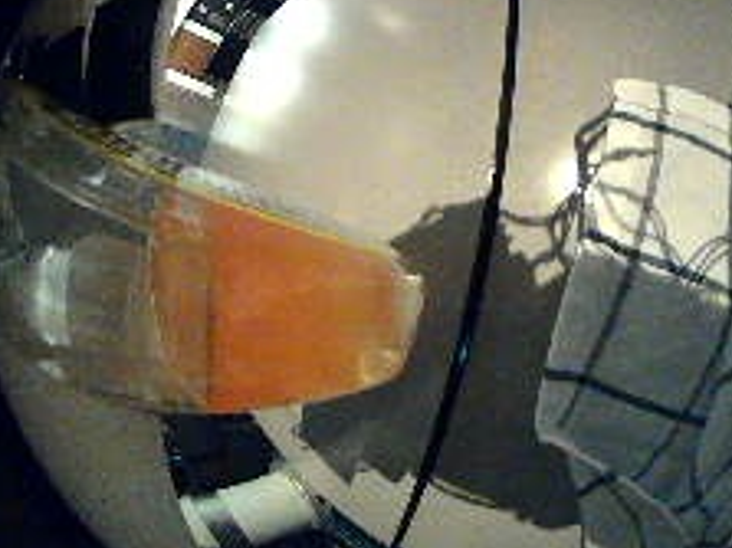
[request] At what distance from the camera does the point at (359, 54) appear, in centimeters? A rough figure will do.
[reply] About 18 cm from the camera.
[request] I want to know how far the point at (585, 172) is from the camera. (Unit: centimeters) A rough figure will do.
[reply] I'd estimate 7 cm.
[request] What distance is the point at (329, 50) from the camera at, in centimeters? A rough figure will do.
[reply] It's roughly 22 cm from the lens.
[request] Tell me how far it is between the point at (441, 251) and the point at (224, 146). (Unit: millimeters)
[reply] About 562 mm apart.
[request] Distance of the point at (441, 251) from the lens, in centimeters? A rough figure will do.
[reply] Estimated at 12 cm.
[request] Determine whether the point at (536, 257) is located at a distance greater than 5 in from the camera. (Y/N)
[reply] N
